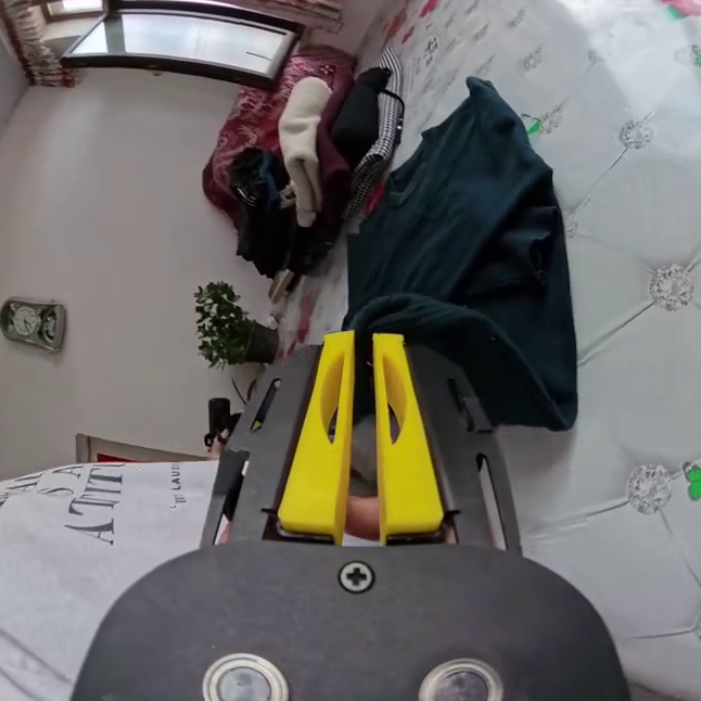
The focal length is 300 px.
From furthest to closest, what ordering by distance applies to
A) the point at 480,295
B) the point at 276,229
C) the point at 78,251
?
the point at 78,251
the point at 276,229
the point at 480,295

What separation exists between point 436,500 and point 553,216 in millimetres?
255

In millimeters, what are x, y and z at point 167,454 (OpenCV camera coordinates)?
(-1077, 617, 1555)

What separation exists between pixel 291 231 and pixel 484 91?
25.90 inches

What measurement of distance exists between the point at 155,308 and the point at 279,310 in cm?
70.1

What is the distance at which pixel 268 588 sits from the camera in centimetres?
4.3

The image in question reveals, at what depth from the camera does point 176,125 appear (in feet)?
4.431

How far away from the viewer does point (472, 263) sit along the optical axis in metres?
0.288

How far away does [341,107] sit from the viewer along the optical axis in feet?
1.946

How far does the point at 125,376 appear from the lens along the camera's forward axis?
1.418 meters

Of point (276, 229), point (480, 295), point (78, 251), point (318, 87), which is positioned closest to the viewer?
point (480, 295)

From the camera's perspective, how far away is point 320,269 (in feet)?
3.093

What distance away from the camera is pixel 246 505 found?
62mm

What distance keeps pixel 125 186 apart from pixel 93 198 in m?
0.207

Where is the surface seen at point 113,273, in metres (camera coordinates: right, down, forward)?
(-1.306, -0.413, 1.345)

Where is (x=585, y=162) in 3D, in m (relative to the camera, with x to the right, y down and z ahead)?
(0.204, -0.161, 0.185)

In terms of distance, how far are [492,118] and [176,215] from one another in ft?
5.605

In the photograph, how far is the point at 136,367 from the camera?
4.719ft

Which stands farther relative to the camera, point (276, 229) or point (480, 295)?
point (276, 229)

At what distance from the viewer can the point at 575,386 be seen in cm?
18.5

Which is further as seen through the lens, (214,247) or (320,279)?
(214,247)

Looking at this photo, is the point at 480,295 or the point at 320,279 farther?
the point at 320,279

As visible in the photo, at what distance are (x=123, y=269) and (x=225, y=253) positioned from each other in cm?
59.5
